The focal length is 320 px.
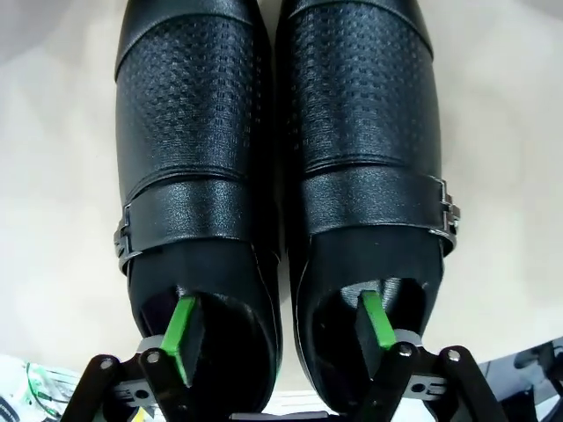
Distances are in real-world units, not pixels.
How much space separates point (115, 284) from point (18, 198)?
0.356ft

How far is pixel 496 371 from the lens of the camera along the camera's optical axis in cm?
159.9

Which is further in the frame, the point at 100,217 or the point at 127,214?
the point at 100,217

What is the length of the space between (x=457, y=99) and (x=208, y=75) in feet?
0.498

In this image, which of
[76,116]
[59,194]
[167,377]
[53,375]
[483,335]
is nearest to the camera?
[167,377]

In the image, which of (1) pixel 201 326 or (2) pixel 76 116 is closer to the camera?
(1) pixel 201 326

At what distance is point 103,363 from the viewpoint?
0.090m

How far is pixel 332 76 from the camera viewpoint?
11.1 cm

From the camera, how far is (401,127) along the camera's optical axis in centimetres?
11.2

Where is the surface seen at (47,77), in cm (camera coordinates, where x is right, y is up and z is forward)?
(-15.8, 9.3, 15.9)

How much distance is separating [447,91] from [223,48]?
13.8 centimetres

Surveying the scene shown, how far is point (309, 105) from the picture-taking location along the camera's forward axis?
0.378 ft

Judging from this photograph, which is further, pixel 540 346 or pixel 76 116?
pixel 540 346

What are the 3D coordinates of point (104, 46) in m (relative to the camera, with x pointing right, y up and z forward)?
(-0.109, 0.104, 0.155)

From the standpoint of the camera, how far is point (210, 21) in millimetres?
114

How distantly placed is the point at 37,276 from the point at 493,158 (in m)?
0.377

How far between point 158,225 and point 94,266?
147 millimetres

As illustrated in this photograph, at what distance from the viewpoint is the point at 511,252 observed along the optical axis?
216mm

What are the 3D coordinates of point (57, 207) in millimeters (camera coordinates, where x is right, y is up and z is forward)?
(-166, 6, 196)

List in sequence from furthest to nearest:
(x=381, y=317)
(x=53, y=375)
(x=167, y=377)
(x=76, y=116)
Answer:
(x=53, y=375)
(x=76, y=116)
(x=381, y=317)
(x=167, y=377)

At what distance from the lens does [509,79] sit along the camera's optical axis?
16.3 centimetres

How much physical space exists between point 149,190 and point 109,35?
0.119 metres

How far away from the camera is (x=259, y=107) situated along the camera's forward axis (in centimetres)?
12.6
